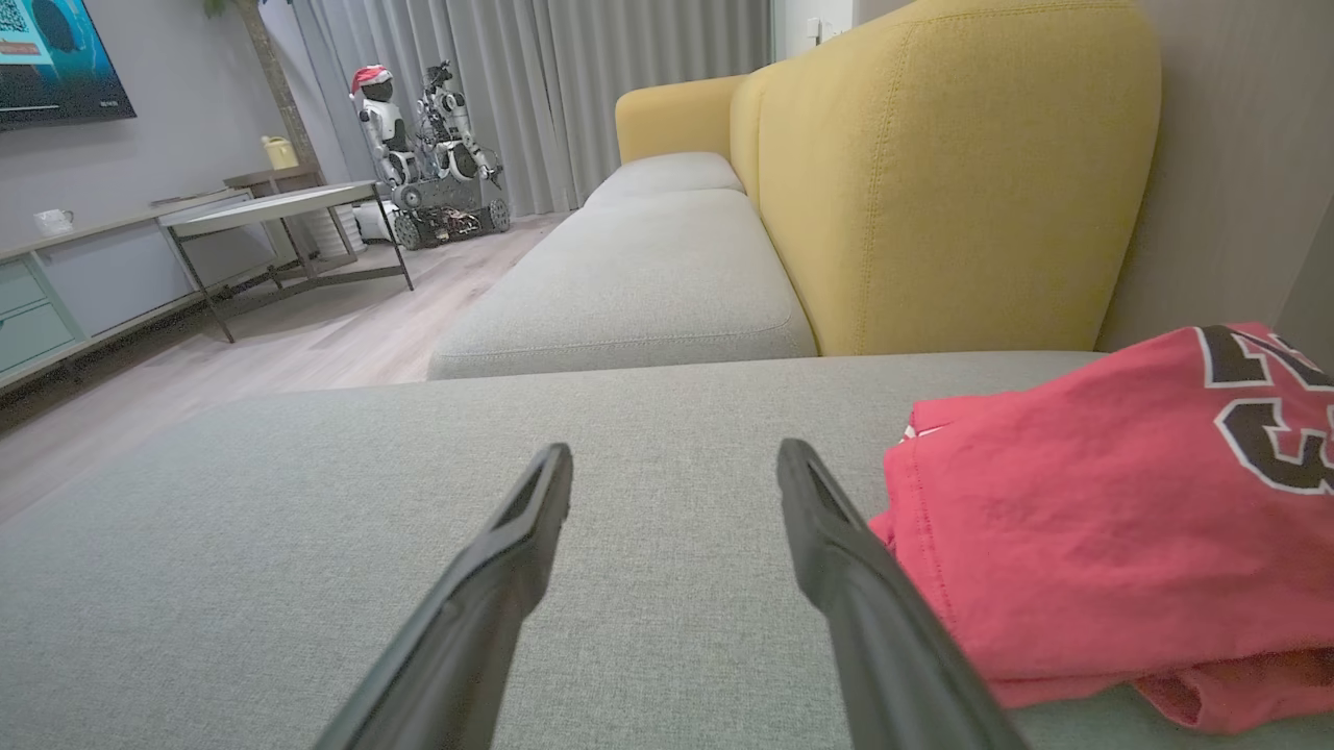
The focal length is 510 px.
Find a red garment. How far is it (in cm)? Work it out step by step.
Position in the image: (1105, 500)
Opposite edges: (1101, 359), (1101, 691)
Size in the image = 691 - 359 = 332 px
Actual size ~ 14.1 cm
Distance = focal length * actual size / size in the image = 510 * 14.1 / 332 = 21.7 cm
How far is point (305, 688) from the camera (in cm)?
25.0
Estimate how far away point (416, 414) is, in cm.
47.8
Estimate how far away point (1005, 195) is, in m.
0.506
